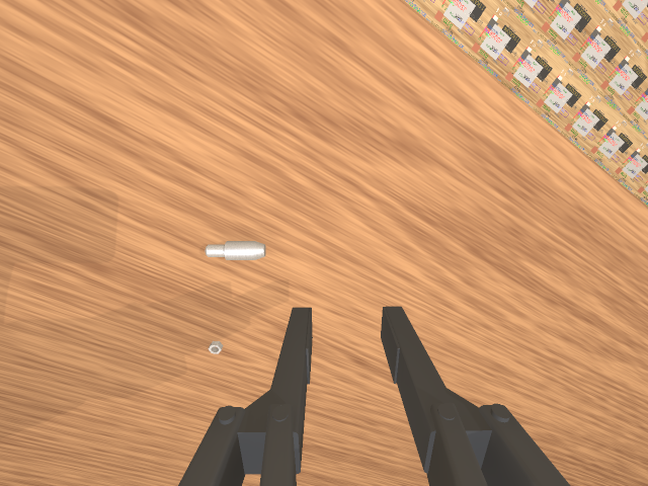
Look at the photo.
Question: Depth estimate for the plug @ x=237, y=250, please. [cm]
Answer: Around 18.4 cm.

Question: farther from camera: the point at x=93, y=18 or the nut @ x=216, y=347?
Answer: Farther: the nut @ x=216, y=347

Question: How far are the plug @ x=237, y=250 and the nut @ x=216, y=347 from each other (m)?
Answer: It's about 0.107 m.

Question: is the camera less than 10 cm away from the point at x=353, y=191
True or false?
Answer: False

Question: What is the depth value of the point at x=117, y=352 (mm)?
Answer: Its depth is about 233 mm.

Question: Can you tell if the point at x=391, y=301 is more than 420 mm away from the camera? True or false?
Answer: False

